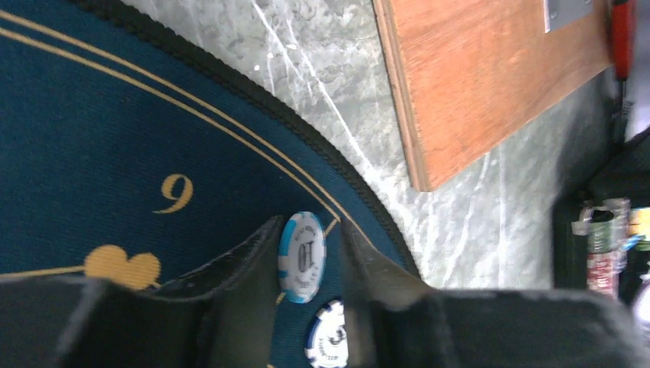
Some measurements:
point (549, 240) observed depth: 35.7 centimeters
front-most of point (429, 147), point (175, 134): point (175, 134)
point (234, 205) to point (463, 189) dist: 17.7 centimeters
distance from point (256, 268) to point (231, 69): 8.1 centimeters
distant one of point (234, 205), point (256, 268): point (234, 205)
nearer of point (231, 69) and point (463, 189): point (231, 69)
distance between point (175, 134) and point (429, 147): 13.8 centimeters
